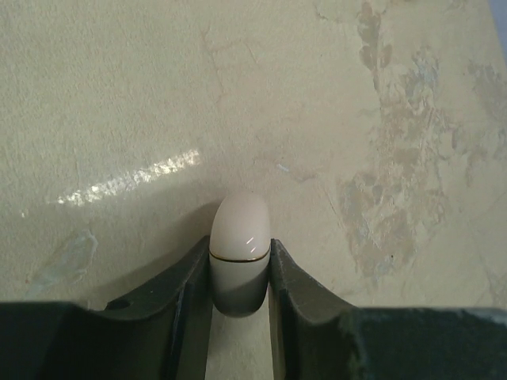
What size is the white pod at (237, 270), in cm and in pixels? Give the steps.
Actual size ≈ 5.1 cm
Endpoints: (235, 316), (242, 192)
Apparent size = √((242 − 235)² + (316 − 192)²) = 124 px
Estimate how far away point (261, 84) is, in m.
0.180
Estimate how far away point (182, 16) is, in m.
0.157
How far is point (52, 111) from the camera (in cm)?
12.2
